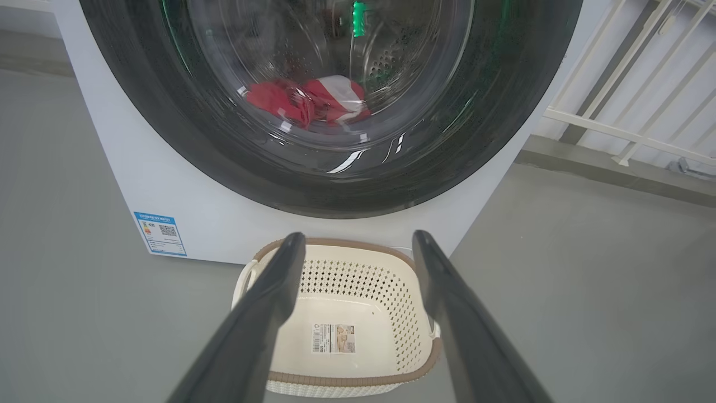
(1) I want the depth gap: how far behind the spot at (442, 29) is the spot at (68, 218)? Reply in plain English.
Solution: Behind the spot at (442, 29), at a greater camera distance, sits the spot at (68, 218), by 254 mm.
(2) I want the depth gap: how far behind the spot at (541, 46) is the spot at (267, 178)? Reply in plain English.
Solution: Behind the spot at (541, 46), at a greater camera distance, sits the spot at (267, 178), by 109 mm.
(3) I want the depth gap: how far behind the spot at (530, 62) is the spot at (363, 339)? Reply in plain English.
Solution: Behind the spot at (530, 62), at a greater camera distance, sits the spot at (363, 339), by 245 mm.
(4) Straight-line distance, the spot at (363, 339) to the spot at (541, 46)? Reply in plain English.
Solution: From the spot at (363, 339) to the spot at (541, 46) it is 514 mm.
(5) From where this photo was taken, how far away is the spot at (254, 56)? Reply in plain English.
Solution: The depth at the spot at (254, 56) is 369 mm.
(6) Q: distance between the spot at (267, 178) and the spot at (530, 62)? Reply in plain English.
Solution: The actual distance between the spot at (267, 178) and the spot at (530, 62) is close to 339 mm.
